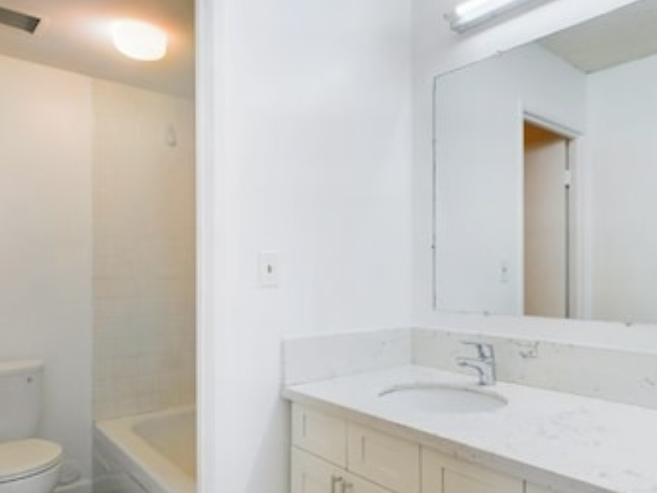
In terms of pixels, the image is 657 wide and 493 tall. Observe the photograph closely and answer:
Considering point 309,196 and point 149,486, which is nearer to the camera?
point 309,196

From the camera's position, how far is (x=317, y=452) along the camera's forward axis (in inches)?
59.8

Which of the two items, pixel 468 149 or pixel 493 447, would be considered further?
pixel 468 149

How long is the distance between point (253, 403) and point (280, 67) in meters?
1.03

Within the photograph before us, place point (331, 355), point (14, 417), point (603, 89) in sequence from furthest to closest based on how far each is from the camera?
point (14, 417), point (331, 355), point (603, 89)

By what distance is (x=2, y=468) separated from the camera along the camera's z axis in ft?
7.11

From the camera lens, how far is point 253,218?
65.4 inches

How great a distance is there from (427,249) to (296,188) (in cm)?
54

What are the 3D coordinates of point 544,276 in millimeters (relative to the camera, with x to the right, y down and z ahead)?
(689, 96, 1564)

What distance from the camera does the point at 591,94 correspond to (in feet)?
4.82

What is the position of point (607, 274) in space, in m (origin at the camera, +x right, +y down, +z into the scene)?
(0.80, 0.08, 1.38)

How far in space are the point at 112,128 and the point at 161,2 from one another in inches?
46.5

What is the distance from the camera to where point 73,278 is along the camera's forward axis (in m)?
3.02

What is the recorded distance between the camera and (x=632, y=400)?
4.02ft

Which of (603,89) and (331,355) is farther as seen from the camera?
(331,355)

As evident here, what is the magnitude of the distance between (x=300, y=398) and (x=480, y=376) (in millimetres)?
562

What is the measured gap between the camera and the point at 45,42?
103 inches

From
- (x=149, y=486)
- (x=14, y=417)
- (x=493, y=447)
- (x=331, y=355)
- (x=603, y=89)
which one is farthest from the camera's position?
(x=14, y=417)

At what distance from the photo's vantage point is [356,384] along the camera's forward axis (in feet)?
5.40

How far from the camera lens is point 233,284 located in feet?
5.29

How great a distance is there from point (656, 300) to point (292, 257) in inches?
42.8

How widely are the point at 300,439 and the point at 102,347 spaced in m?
1.79

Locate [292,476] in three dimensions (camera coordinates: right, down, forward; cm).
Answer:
(-10, 72, 164)
